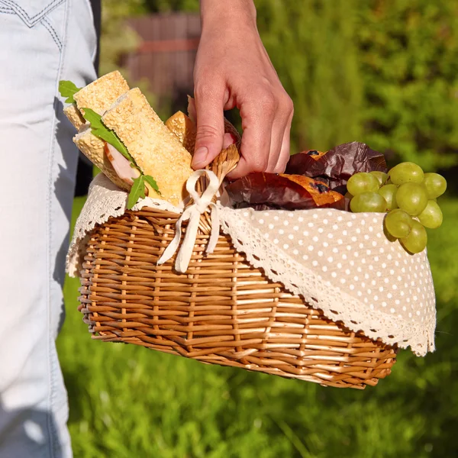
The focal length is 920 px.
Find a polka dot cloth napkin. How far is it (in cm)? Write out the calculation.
Pixel: (343, 269)
Opposite edges: (221, 208), (435, 317)
Size in the image = √((435 − 221)² + (317 − 208)²) = 240 px
Real size ≈ 20.1 cm
Distance = focal length × real size / size in the image = 920 × 20.1 / 240 = 77.0 cm
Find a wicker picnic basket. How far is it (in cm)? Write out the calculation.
Pixel: (214, 307)
Opposite edges: (84, 256), (388, 373)
Size in the image = √((388 − 84)² + (373 − 256)²) = 326 px
Real size ≈ 27.7 cm
Distance = focal length × real size / size in the image = 920 × 27.7 / 326 = 78.2 cm
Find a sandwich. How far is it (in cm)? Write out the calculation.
Pixel: (133, 138)
Opposite edges: (59, 86), (188, 176)
Size in the image = √((188 − 59)² + (176 − 86)²) = 157 px
Real size ≈ 14.0 cm
Distance = focal length × real size / size in the image = 920 × 14.0 / 157 = 82.0 cm
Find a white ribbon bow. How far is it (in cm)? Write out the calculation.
Pixel: (194, 221)
Opposite edges: (177, 270), (212, 172)
Size in the image = √((212 − 177)² + (270 − 172)²) = 104 px
Real size ≈ 8.7 cm
Distance = focal length × real size / size in the image = 920 × 8.7 / 104 = 77.0 cm
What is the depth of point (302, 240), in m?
0.762
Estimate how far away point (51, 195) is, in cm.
95.0
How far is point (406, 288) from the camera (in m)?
0.794
